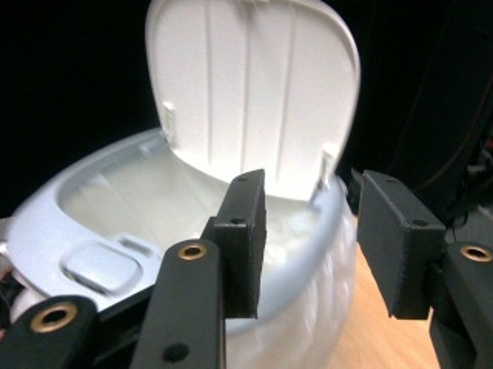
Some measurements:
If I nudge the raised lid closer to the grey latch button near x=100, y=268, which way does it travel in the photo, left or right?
left
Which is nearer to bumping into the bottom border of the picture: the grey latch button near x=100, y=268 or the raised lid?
the grey latch button
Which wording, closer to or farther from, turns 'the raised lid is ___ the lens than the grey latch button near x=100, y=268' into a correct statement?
farther from
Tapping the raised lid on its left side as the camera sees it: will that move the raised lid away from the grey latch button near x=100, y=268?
yes
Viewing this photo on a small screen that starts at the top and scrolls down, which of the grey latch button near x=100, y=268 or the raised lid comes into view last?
the grey latch button
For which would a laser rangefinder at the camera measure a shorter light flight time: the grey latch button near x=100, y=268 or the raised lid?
the grey latch button
